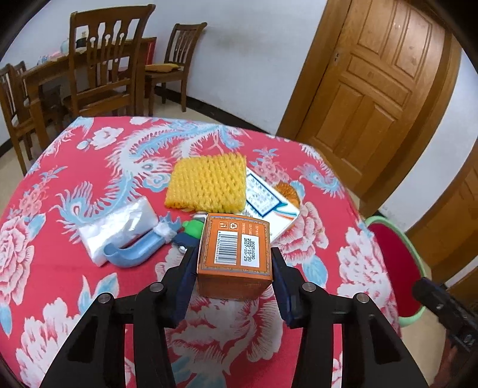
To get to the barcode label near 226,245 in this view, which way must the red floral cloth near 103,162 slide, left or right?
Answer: right
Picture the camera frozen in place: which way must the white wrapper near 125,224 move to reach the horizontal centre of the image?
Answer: right
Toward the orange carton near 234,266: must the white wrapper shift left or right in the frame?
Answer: right
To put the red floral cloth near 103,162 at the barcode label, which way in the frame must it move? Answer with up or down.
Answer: down
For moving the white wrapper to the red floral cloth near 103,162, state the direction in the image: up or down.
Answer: up
